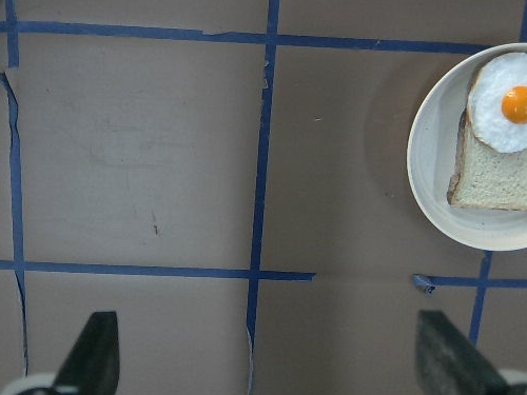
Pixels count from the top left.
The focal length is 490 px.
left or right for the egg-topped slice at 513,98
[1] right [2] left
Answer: [1]
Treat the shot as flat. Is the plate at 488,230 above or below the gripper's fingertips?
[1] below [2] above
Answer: [2]
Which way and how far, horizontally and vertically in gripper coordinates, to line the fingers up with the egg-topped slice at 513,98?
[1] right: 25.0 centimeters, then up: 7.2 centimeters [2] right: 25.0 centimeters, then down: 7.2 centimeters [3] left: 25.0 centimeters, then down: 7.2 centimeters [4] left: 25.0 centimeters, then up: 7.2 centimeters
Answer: [1]
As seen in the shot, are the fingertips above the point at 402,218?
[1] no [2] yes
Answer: [1]
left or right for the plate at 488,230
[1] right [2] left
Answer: [1]
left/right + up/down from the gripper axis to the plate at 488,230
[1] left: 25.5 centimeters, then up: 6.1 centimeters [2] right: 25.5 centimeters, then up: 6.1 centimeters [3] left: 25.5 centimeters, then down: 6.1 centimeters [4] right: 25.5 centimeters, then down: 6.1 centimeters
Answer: [4]
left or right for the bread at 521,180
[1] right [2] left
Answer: [1]
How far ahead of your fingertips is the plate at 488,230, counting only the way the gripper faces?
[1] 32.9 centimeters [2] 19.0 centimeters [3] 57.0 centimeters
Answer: [1]
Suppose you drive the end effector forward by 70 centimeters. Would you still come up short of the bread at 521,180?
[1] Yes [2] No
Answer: [2]
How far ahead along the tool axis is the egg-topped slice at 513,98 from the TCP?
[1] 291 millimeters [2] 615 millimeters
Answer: [1]
